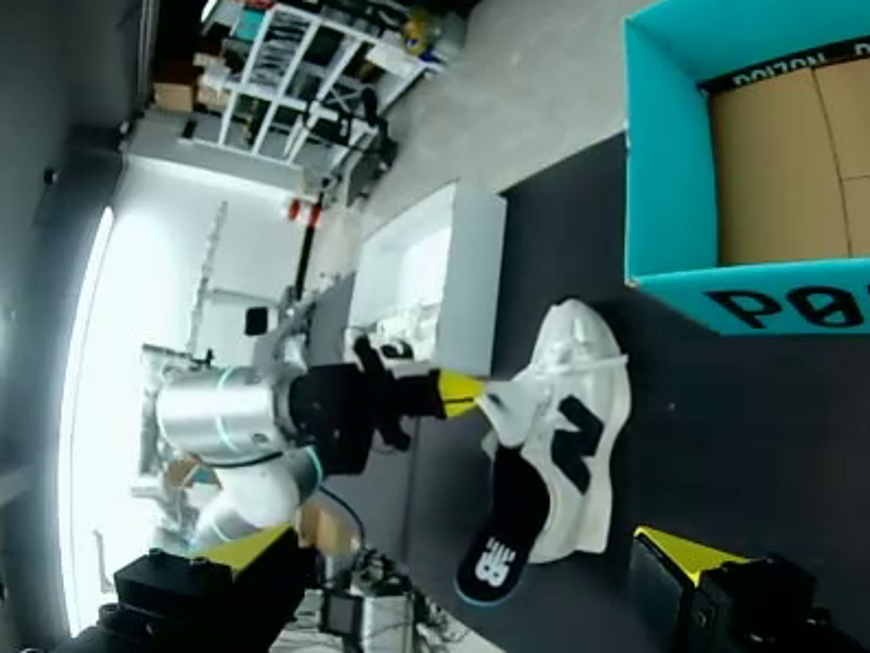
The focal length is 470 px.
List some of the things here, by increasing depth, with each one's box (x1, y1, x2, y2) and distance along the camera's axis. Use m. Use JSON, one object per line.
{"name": "white box", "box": [346, 182, 506, 377], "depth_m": 0.887}
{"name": "white storage shelf", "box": [215, 2, 438, 173], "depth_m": 3.617}

